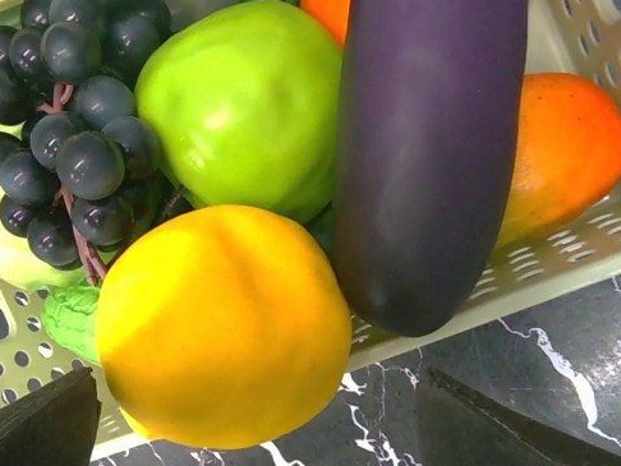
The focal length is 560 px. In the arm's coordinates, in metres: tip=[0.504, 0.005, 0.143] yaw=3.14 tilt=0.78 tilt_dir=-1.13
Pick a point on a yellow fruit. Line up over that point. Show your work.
Yellow fruit: at (222, 326)
Going straight down, the gripper lands at: (254, 379)
Offset right in the image ≈ -0.003 m
Offset up in the image ≈ 0.017 m
Image right, in the arm's axes = (cos(yaw), sin(yaw)) = (cos(3.14), sin(3.14)) = (-1.000, 0.002)
Image up, in the arm's axes = (-sin(yaw), cos(yaw)) = (-0.002, -1.000)
Move = offset right × image right + offset up × image up = -0.003 × (-1.000, 0.002) + 0.017 × (-0.002, -1.000) = (0.003, -0.017) m
Goal = tip + move = (0.504, 0.005) + (0.003, -0.017) = (0.507, -0.012) m
Length of the move = √(0.003² + (-0.017)²) = 0.017 m
Lined up already (within 0.02 m)? 0.017 < 0.02, so yes
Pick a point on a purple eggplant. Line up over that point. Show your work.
Purple eggplant: at (421, 151)
Going straight down, the gripper lands at: (254, 379)
Offset right in the image ≈ 0.040 m
Offset up in the image ≈ 0.059 m
Image right, in the arm's axes = (cos(yaw), sin(yaw)) = (cos(3.14), sin(3.14)) = (-1.000, 0.002)
Image up, in the arm's axes = (-sin(yaw), cos(yaw)) = (-0.002, -1.000)
Move = offset right × image right + offset up × image up = 0.040 × (-1.000, 0.002) + 0.059 × (-0.002, -1.000) = (-0.040, -0.059) m
Goal = tip + move = (0.504, 0.005) + (-0.040, -0.059) = (0.464, -0.054) m
Length of the move = √((-0.040)² + (-0.059)²) = 0.071 m
Lined up already (within 0.02 m)? 0.071 ≥ 0.02, so no
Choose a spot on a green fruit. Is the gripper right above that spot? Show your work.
Green fruit: at (244, 104)
Going straight down, the gripper lands at: (254, 379)
Offset right in the image ≈ -0.012 m
Offset up in the image ≈ 0.075 m
Image right, in the arm's axes = (cos(yaw), sin(yaw)) = (cos(3.14), sin(3.14)) = (-1.000, 0.002)
Image up, in the arm's axes = (-sin(yaw), cos(yaw)) = (-0.002, -1.000)
Move = offset right × image right + offset up × image up = -0.012 × (-1.000, 0.002) + 0.075 × (-0.002, -1.000) = (0.012, -0.075) m
Goal = tip + move = (0.504, 0.005) + (0.012, -0.075) = (0.516, -0.070) m
Length of the move = √(0.012² + (-0.075)²) = 0.076 m
Lined up (within 0.02 m)? 0.076 ≥ 0.02, so no
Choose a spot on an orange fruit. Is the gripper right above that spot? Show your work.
Orange fruit: at (567, 143)
Going straight down, the gripper lands at: (254, 379)
Offset right in the image ≈ 0.078 m
Offset up in the image ≈ 0.064 m
Image right, in the arm's axes = (cos(yaw), sin(yaw)) = (cos(3.14), sin(3.14)) = (-1.000, 0.002)
Image up, in the arm's axes = (-sin(yaw), cos(yaw)) = (-0.002, -1.000)
Move = offset right × image right + offset up × image up = 0.078 × (-1.000, 0.002) + 0.064 × (-0.002, -1.000) = (-0.078, -0.064) m
Goal = tip + move = (0.504, 0.005) + (-0.078, -0.064) = (0.426, -0.059) m
Length of the move = √((-0.078)² + (-0.064)²) = 0.101 m
Lined up (within 0.02 m)? 0.101 ≥ 0.02, so no
